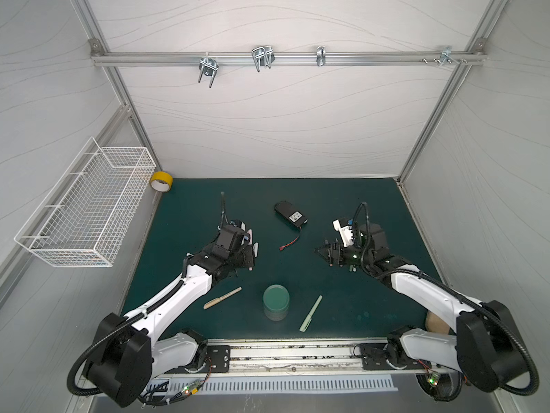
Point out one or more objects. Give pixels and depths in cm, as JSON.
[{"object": "white wire basket", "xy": [87, 217], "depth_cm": 69.8}, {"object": "yellow tape roll", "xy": [160, 180], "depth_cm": 116.4}, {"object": "black battery box", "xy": [283, 207], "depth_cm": 110.6}, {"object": "small metal ring clamp", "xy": [321, 58], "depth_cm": 79.7}, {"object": "metal hook clamp", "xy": [263, 55], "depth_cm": 78.6}, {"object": "green lidded round container", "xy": [276, 298], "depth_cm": 76.8}]
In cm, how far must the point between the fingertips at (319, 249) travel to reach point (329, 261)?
8.8
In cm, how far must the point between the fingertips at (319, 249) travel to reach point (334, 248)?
9.0
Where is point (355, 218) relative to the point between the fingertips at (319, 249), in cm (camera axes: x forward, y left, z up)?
-9.5, -9.0, 11.3
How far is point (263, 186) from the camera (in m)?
1.191
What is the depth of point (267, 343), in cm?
78.8
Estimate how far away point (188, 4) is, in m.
0.735
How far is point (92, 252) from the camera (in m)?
0.548
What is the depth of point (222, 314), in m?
0.844
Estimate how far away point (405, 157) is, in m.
1.196
